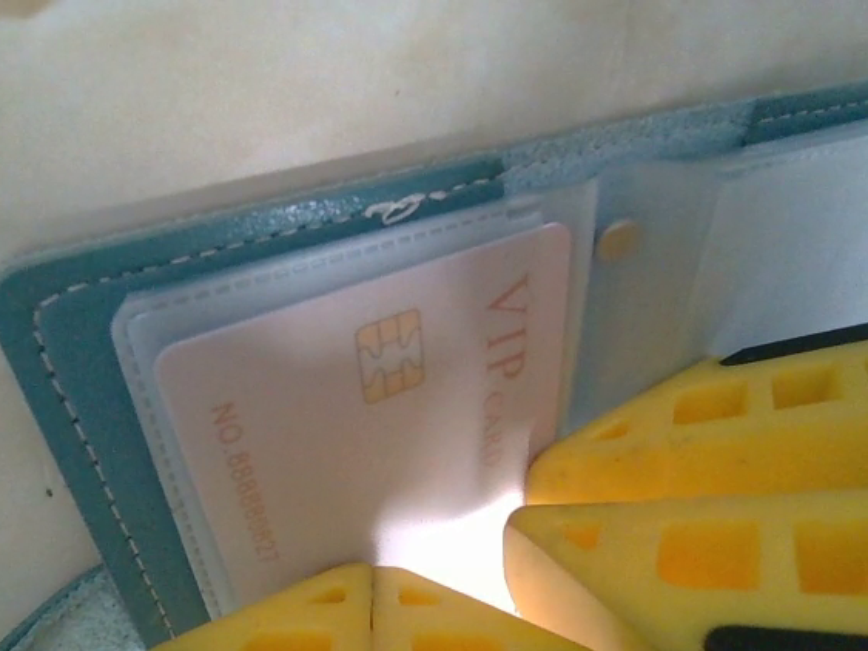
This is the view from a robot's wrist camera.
The up/down offset of the small round stud seen at (620, 239) from the tool axis, in the gripper frame, is 5.1 cm up.
With the gripper as reference, the small round stud seen at (620, 239) sits to the right.
The camera is separated from the small round stud seen at (620, 239) by 8.7 cm.
